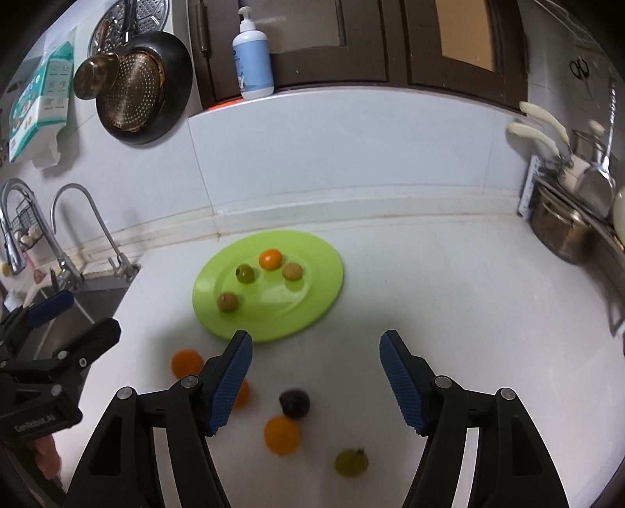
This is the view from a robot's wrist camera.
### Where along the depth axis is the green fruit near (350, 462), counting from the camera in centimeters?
14.3 centimeters

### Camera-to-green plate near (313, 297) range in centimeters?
29.5 centimeters

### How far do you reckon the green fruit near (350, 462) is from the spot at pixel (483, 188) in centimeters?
54.4 centimeters

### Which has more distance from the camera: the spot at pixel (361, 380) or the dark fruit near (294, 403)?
the spot at pixel (361, 380)

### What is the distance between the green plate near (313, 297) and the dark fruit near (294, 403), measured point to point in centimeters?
13.7 centimeters

